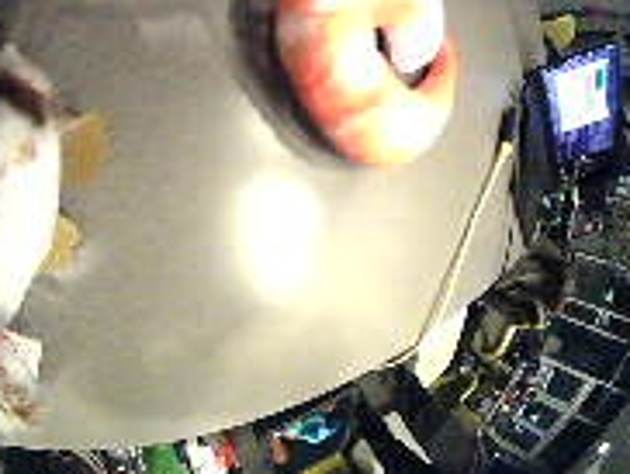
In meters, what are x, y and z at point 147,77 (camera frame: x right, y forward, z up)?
(-0.062, 0.073, 0.060)

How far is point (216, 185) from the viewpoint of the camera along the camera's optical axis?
10.3cm

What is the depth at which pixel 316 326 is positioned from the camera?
0.547 feet

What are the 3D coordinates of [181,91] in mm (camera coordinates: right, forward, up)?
(-51, 83, 57)

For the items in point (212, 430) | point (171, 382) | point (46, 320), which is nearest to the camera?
point (46, 320)

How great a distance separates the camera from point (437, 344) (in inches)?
50.06

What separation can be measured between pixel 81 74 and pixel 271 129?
0.277ft

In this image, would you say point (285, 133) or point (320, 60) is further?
point (285, 133)

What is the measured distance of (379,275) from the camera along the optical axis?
7.50 inches

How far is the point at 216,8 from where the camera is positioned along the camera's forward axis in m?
0.079

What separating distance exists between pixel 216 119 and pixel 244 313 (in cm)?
9.6

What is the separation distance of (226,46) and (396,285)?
0.199 meters

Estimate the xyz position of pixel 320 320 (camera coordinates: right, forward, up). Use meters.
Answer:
(0.005, 0.166, -0.053)

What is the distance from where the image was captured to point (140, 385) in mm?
105

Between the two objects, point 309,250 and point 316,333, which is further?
point 316,333

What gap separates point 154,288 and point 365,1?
0.150 metres

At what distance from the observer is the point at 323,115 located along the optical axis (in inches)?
4.00

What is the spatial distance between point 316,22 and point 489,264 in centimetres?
42.5

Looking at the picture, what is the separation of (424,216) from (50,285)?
243mm

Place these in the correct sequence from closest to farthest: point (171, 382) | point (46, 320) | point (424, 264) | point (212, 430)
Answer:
point (46, 320) → point (171, 382) → point (212, 430) → point (424, 264)

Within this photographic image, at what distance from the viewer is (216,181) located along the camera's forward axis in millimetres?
103

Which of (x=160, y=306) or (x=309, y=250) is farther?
(x=309, y=250)

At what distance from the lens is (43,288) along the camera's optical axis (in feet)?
0.222
